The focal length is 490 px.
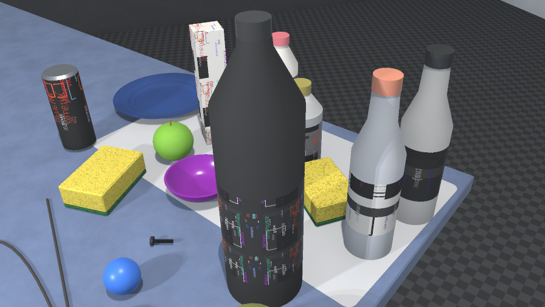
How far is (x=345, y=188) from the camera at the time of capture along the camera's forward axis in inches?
25.64

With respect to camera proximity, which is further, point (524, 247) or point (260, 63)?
point (524, 247)

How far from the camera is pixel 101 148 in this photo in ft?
2.418

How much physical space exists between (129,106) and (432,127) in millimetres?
564

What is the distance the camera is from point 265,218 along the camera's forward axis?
46.0 centimetres

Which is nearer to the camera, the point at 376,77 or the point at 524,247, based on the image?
the point at 376,77

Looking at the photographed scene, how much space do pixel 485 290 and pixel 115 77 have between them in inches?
48.46

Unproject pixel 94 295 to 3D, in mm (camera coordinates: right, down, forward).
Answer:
(-203, 161, 557)

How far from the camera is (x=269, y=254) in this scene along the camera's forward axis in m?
0.487

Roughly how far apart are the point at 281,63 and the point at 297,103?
3.7 cm

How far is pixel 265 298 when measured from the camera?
0.524 meters

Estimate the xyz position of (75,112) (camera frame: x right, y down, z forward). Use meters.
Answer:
(-0.306, -0.063, 0.761)

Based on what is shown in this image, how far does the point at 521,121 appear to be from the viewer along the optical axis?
230.5 centimetres

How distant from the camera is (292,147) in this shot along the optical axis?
43.0 cm

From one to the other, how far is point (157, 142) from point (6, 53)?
649 mm

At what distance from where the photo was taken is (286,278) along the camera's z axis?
20.36 inches

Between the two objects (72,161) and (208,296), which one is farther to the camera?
(72,161)

